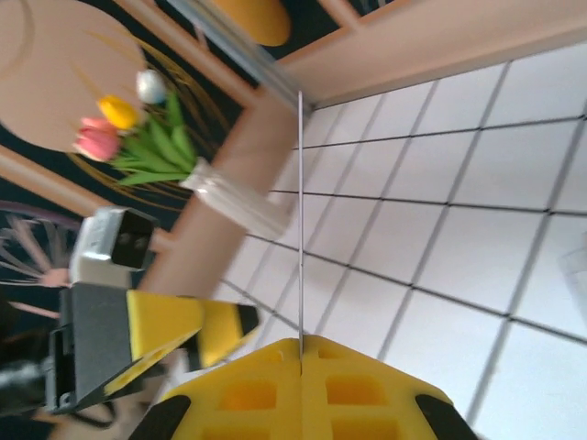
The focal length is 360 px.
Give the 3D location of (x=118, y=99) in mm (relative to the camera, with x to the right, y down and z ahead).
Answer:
(-213, -152, 439)

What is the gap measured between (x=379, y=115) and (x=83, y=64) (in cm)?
50.2

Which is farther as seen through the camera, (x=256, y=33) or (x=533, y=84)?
(x=256, y=33)

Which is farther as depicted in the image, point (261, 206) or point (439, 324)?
point (261, 206)

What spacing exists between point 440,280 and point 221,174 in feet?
1.141

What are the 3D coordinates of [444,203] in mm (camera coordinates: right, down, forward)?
(168, -22, 401)

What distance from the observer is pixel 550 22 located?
1.315 feet

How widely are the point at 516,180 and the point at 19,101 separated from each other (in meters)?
0.701

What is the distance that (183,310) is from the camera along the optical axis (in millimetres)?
192

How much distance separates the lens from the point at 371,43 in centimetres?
56.9

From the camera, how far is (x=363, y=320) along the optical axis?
1.327 ft

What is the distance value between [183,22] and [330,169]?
1.319 ft

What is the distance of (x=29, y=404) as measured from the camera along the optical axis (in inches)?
9.60

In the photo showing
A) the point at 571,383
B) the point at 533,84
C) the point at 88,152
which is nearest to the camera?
the point at 571,383

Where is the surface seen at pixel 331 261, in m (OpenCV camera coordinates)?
(0.052, 0.051, 0.494)

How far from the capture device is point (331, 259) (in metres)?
0.495

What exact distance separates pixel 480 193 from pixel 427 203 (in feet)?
0.195

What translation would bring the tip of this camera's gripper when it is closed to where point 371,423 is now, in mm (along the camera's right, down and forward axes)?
(10, -3, -36)

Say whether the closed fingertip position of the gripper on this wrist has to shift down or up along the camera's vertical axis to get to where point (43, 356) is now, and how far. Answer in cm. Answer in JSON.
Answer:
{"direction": "down", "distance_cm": 5.3}

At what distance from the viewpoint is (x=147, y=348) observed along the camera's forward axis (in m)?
0.176

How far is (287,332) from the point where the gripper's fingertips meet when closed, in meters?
0.412

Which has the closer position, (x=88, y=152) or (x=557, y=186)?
(x=557, y=186)

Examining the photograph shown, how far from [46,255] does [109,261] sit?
45.9 cm

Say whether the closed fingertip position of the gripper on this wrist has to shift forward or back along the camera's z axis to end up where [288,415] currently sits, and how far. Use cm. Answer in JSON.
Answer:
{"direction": "back", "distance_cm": 3.5}

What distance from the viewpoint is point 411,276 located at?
1.269 feet

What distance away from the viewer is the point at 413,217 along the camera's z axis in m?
0.424

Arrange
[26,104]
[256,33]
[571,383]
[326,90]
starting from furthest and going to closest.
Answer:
[326,90]
[256,33]
[26,104]
[571,383]
